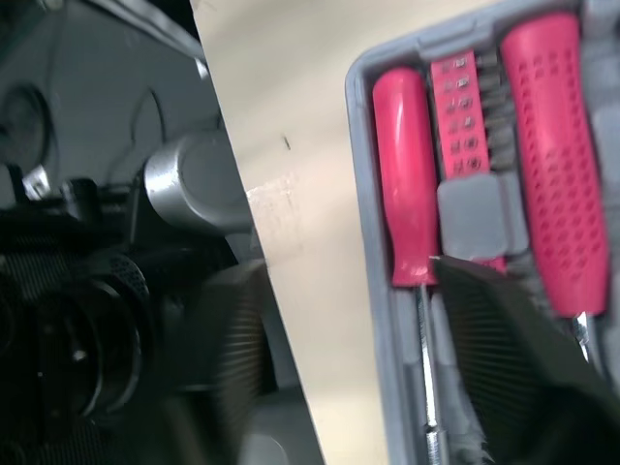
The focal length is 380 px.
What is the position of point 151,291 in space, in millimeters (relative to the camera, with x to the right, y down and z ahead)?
(-114, 40, 273)

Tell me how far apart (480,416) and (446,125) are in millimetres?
113

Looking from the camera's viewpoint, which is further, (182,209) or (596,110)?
(182,209)

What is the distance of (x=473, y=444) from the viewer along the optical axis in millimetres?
151

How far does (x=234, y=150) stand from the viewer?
0.223 meters

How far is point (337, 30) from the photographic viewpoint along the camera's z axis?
19.4 cm

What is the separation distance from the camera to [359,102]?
0.164m

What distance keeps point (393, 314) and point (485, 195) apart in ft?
0.193

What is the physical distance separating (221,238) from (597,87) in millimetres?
302

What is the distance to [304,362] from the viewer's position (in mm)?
203

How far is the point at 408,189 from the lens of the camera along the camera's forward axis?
154mm

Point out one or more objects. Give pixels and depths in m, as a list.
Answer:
- handles (407,195): 0.155 m

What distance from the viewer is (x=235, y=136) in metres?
0.223

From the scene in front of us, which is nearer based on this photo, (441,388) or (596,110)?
(596,110)

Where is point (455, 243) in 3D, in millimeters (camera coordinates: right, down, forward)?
(57, 4, 150)

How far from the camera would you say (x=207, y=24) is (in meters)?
0.232

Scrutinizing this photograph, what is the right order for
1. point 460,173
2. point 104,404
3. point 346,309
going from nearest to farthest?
point 460,173
point 346,309
point 104,404

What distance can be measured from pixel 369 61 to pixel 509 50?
5.4cm
